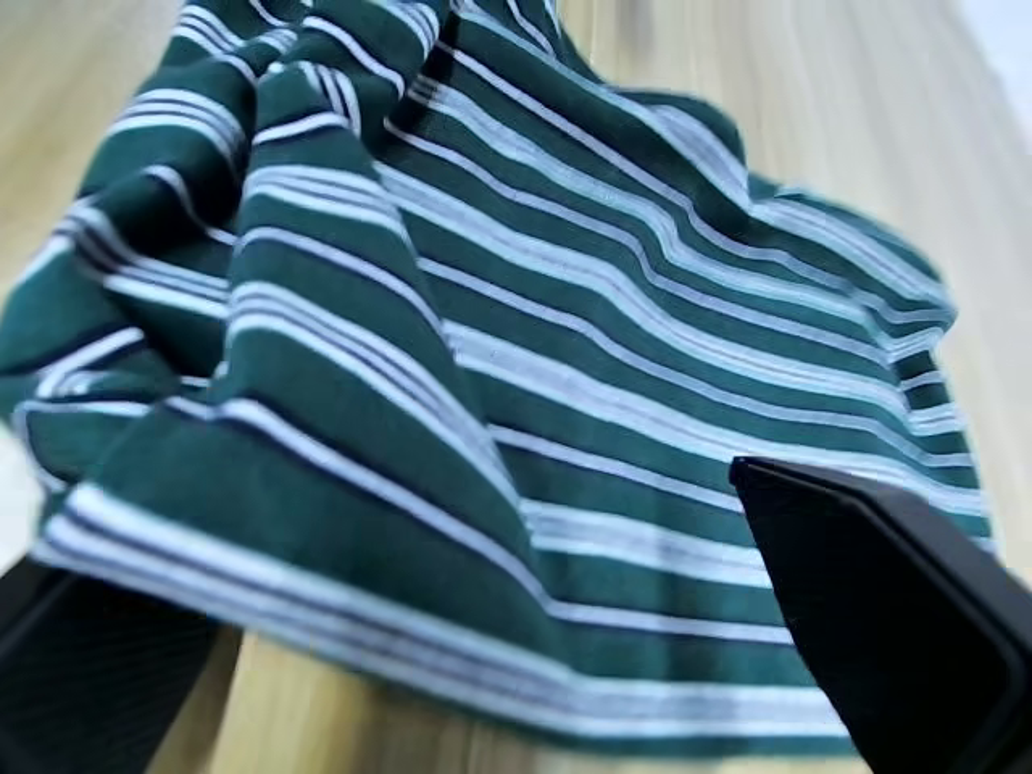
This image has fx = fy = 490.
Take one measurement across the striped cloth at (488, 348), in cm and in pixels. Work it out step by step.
True size ~ 29.8 cm
Edge pixels: (73, 205), (989, 521)
Size in pixels = sqrt((989 - 73)**2 + (521 - 205)**2) = 969 px
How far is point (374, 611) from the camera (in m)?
0.072
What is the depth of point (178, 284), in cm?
9.8
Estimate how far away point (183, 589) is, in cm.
6.1
